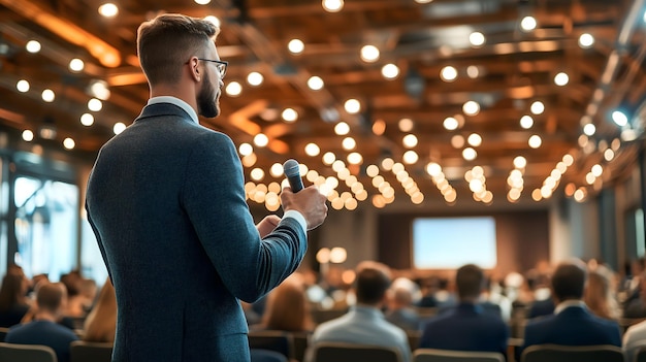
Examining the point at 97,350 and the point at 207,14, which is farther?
the point at 207,14

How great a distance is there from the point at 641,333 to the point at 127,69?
666 cm

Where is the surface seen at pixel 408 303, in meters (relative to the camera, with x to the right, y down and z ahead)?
(0.84, 1.21, 8.22)

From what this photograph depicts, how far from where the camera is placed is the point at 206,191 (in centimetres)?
145

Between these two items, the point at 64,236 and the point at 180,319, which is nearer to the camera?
the point at 180,319

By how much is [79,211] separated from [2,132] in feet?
9.33

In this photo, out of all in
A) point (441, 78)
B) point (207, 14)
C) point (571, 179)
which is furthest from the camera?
point (571, 179)

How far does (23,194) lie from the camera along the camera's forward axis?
1330cm

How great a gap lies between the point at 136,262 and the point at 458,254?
2517 cm

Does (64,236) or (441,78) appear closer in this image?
(441,78)

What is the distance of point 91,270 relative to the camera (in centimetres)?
1537

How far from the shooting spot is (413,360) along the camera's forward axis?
13.2ft

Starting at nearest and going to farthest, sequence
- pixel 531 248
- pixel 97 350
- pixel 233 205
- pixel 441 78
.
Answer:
pixel 233 205 < pixel 97 350 < pixel 441 78 < pixel 531 248

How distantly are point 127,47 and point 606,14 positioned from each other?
5440mm

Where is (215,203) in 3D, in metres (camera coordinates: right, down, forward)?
(-0.19, 0.04, 1.45)

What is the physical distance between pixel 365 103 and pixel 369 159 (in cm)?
489

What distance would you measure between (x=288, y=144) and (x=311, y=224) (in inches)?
629

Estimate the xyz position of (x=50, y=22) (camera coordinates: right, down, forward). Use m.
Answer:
(-2.80, -1.63, 8.55)

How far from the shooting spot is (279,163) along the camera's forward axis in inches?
540

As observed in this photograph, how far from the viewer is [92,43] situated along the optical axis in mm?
9594

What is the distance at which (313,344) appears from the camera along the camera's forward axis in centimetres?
457

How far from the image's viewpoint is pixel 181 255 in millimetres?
1481

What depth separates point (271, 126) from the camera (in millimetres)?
15719
